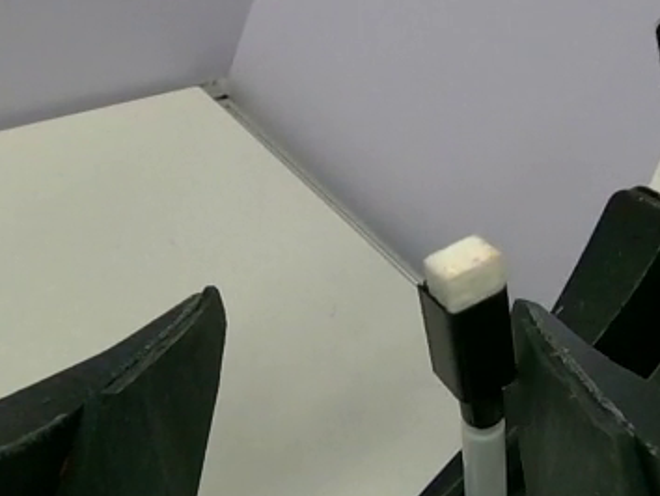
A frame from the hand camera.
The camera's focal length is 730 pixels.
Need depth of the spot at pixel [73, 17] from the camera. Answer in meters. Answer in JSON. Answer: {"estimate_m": 0.752}
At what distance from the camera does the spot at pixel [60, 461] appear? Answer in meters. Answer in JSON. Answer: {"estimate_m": 0.083}
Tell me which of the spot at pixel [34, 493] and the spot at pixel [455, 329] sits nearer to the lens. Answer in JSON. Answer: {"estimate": "spot at pixel [34, 493]"}
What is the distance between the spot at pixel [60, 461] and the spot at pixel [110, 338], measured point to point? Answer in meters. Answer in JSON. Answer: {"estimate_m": 0.602}
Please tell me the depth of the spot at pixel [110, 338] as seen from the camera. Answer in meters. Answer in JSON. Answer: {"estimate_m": 0.660}
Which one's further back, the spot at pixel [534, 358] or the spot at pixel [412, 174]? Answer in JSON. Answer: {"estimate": "spot at pixel [412, 174]"}
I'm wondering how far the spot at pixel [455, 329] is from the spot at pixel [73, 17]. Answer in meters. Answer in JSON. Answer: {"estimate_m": 0.728}
